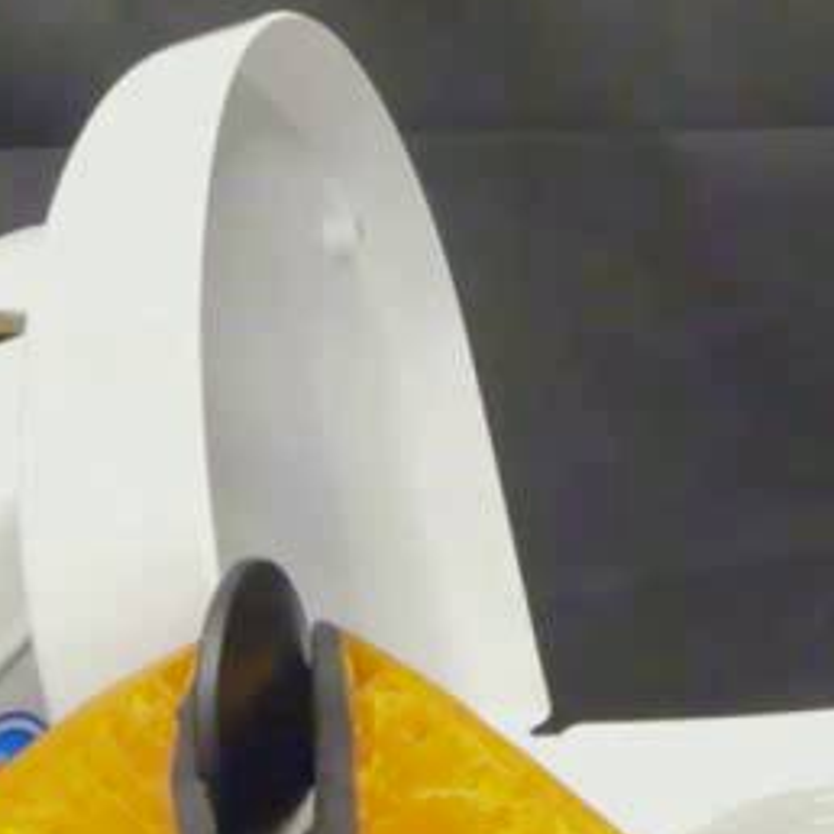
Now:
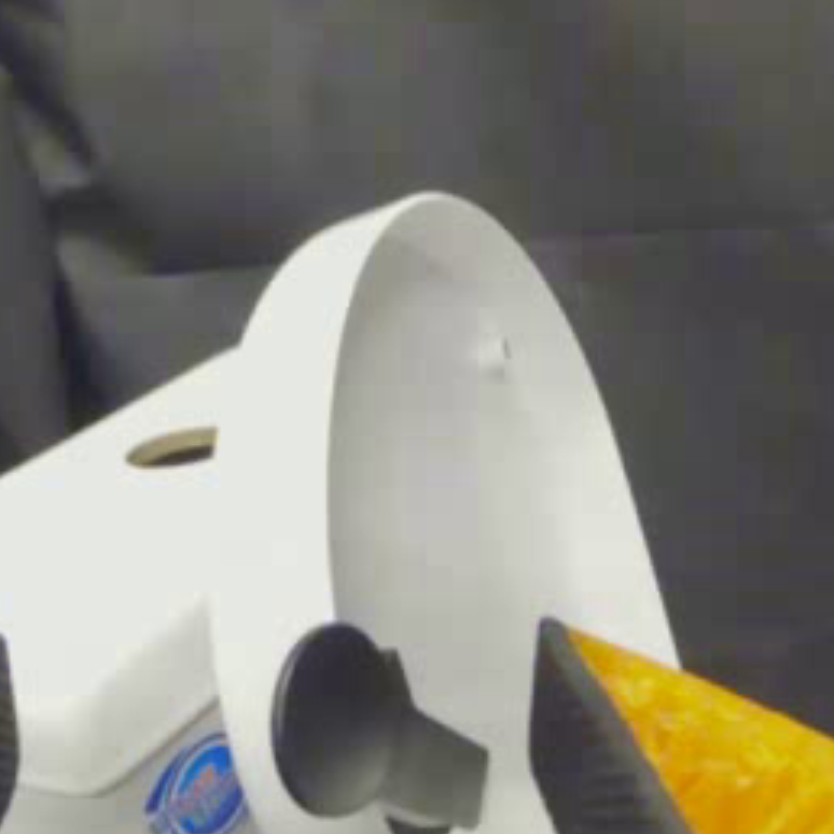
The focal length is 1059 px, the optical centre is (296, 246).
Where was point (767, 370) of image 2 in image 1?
[593, 290]
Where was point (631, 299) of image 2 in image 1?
[450, 206]
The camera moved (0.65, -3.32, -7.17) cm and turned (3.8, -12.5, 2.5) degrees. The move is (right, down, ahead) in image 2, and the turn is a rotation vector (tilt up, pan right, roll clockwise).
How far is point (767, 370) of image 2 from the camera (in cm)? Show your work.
Same point in image 1: (593, 290)
Lens distortion: too large to triangulate
Estimated depth ≈ 65.1 cm
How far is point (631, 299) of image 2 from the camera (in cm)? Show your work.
Same point in image 1: (450, 206)
Lens distortion: too large to triangulate
Estimated depth ≈ 66.1 cm
